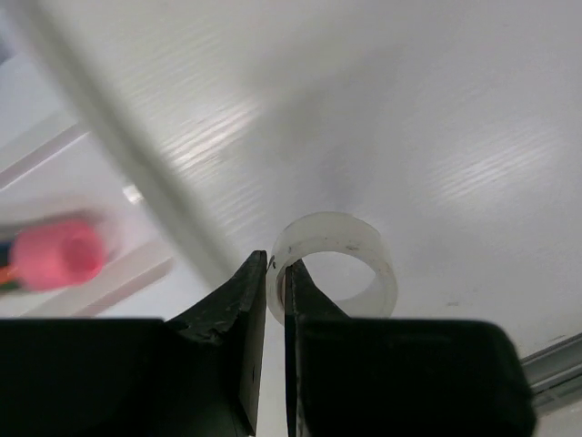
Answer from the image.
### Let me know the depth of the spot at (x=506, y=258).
27.6 cm

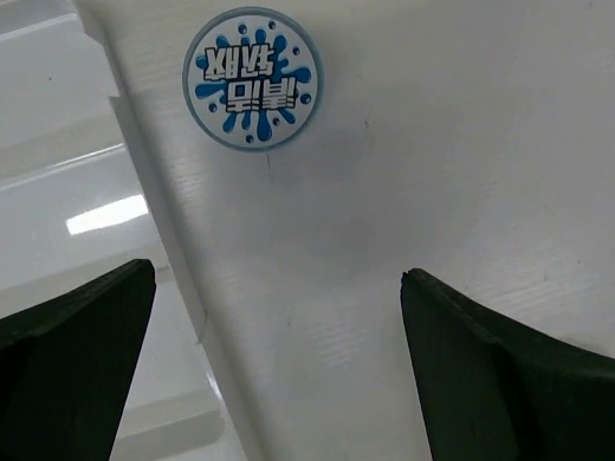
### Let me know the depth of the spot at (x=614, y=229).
31.3 cm

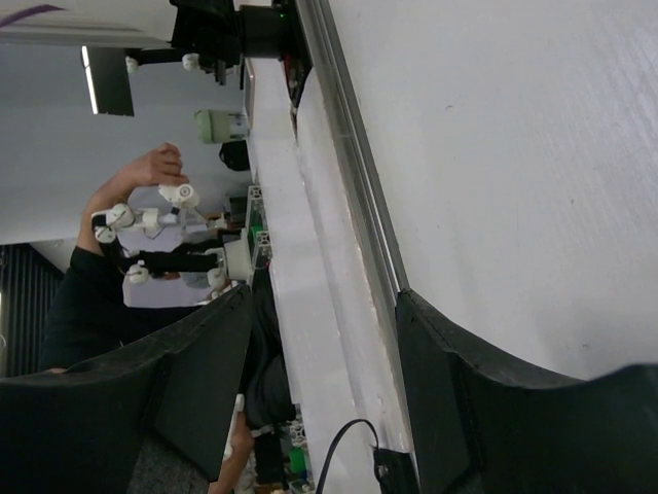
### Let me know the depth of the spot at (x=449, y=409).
7.6 cm

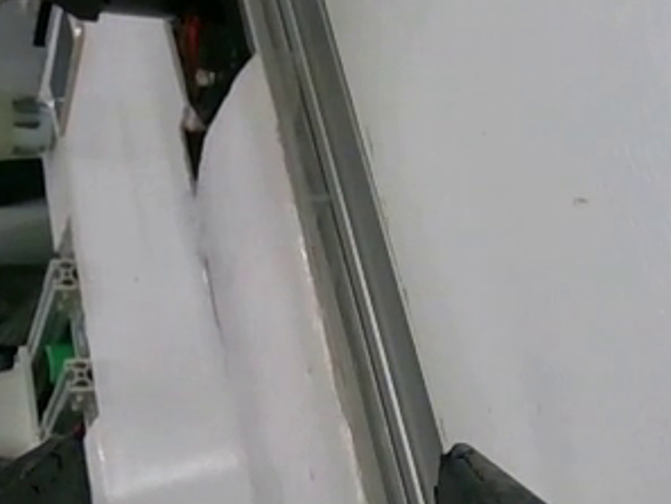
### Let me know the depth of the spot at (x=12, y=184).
275.8 cm

